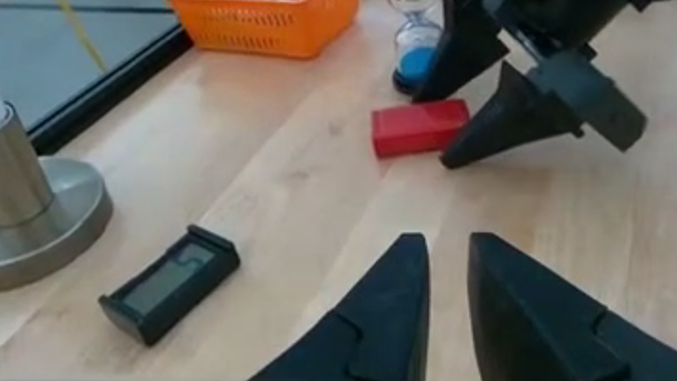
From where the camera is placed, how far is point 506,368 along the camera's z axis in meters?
0.08

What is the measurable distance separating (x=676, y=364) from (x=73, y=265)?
34.9cm

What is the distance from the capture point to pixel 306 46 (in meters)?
0.50

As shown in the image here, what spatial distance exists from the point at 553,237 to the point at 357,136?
152 millimetres

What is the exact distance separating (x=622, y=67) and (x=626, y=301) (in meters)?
0.21

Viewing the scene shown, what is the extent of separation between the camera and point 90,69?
97.87 inches

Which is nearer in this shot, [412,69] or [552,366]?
[552,366]

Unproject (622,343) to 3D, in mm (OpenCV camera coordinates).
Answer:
(30, 16, 65)

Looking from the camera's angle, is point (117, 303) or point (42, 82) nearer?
point (117, 303)

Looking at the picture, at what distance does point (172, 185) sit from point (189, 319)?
0.389 ft

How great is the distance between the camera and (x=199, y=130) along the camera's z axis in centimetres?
45.2

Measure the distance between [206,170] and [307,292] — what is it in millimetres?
139

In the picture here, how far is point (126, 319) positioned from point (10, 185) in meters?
0.12

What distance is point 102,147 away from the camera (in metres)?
0.46

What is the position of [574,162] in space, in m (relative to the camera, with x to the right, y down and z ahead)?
(0.136, -0.016, 0.345)

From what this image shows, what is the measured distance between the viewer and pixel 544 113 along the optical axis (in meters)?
0.32

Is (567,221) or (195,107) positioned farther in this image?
(195,107)

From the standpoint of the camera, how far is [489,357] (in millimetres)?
90

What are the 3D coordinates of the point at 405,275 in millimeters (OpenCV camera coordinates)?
(9, 12, 87)

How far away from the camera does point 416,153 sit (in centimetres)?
38.2

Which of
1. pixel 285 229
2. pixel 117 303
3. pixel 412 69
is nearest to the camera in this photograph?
pixel 117 303

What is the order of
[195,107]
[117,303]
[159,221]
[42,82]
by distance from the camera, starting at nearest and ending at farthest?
[117,303], [159,221], [195,107], [42,82]

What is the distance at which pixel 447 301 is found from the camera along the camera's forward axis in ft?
0.94
